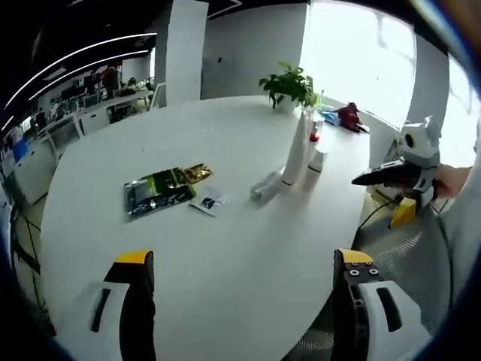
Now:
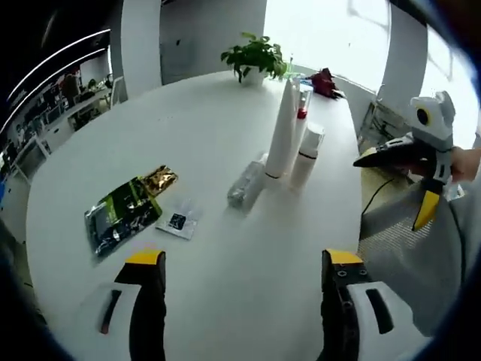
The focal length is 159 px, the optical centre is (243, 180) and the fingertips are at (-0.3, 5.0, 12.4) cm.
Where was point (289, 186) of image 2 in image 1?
[300, 192]
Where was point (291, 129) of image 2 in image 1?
[303, 148]
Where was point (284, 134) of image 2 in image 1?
[298, 152]
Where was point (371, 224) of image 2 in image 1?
[365, 234]
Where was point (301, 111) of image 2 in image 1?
[313, 136]
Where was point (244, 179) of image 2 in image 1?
[265, 182]
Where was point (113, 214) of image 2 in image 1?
[154, 189]
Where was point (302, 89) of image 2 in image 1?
[316, 119]
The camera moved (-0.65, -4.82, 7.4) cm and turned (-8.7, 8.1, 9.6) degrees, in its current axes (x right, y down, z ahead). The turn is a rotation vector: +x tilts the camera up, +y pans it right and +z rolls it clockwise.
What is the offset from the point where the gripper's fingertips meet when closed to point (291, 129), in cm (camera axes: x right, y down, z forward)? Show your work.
In image 1: (303, 148)
Lens distortion: too large to triangulate
Depth by eye ≈ 18.9 cm
Right of the camera ≈ 6.0 cm
Down from the camera ≈ -6.4 cm
From the fingertips = (right, down, depth) − fingertips = (6.0, -6.4, 18.9) − (-0.3, 5.0, 12.4) = (6.3, -11.4, 6.5) cm
Between the fingers? no
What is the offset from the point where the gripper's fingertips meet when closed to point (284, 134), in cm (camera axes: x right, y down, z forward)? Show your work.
In image 1: (298, 152)
Lens distortion: too large to triangulate
Depth by eye ≈ 19.2 cm
Right of the camera ≈ 5.2 cm
Down from the camera ≈ -5.7 cm
From the fingertips = (right, down, depth) − fingertips = (5.2, -5.7, 19.2) − (-0.3, 5.0, 12.4) = (5.5, -10.7, 6.8) cm
Between the fingers? no
